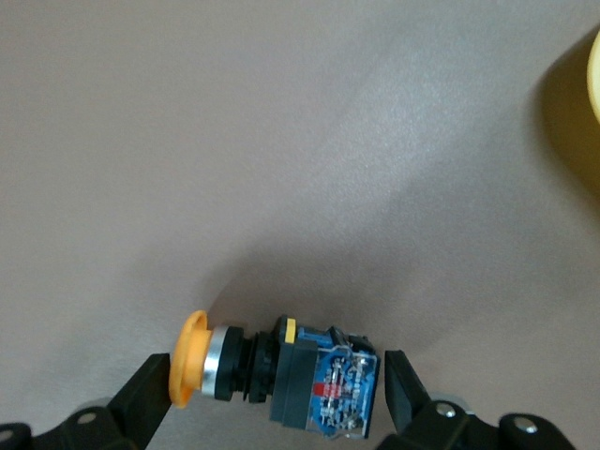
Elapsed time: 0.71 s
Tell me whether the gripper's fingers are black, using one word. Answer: Yes
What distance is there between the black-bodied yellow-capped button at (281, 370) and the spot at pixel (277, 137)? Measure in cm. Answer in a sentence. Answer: I'd say 10.2 cm.
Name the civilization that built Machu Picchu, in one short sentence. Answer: The Inca built Machu Picchu.
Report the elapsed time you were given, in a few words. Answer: 0.71 s
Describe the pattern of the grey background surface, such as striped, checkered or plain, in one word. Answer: Plain
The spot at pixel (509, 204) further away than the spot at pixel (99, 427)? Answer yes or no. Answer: Yes.
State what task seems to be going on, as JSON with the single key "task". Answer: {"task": "gripping a push-button switch"}
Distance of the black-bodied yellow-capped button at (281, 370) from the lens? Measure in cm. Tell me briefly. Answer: 14.1 cm, roughly.
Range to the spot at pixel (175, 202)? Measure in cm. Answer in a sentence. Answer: Its depth is about 17.2 cm.
